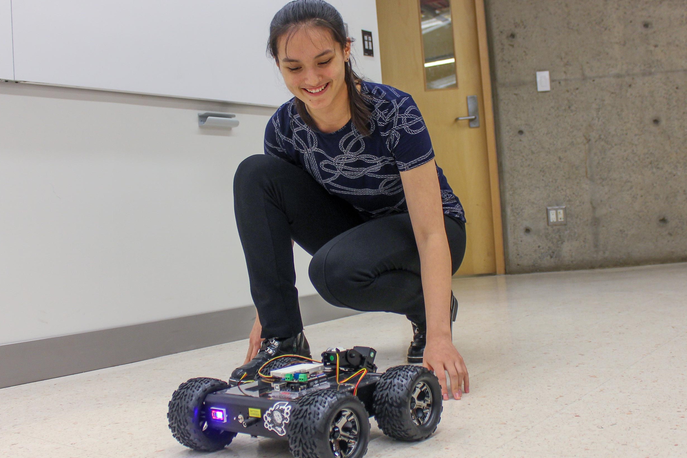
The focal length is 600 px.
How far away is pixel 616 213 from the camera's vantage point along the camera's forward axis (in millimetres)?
3807

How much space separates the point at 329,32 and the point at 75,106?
1.02 m

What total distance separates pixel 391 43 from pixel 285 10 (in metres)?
2.77

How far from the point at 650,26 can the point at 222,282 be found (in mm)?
3257

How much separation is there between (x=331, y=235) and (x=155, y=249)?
77 centimetres

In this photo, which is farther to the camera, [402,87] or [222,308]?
[402,87]

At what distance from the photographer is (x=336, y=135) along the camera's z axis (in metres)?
1.37

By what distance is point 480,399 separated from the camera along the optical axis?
1.15 metres

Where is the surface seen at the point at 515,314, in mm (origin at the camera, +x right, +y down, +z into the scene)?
(640, 320, 2214)

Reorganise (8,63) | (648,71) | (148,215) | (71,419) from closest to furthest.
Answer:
(71,419)
(8,63)
(148,215)
(648,71)

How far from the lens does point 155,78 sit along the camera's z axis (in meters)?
2.02

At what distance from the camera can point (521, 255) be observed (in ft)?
12.8

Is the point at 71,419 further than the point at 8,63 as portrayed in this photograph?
No

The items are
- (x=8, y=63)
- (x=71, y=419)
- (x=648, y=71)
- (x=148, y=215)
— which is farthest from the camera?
(x=648, y=71)

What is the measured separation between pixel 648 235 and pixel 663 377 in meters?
2.90

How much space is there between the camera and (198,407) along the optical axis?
2.97 feet

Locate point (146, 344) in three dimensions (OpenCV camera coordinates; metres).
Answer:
(-0.65, 0.38, 1.97)

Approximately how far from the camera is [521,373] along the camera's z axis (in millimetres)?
1339

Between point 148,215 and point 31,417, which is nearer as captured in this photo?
point 31,417

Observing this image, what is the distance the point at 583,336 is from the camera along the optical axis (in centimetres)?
170

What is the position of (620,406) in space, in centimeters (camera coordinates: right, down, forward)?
(49, 31, 104)

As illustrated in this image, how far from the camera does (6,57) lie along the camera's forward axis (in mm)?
1682

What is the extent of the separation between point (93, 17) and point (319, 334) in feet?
4.23
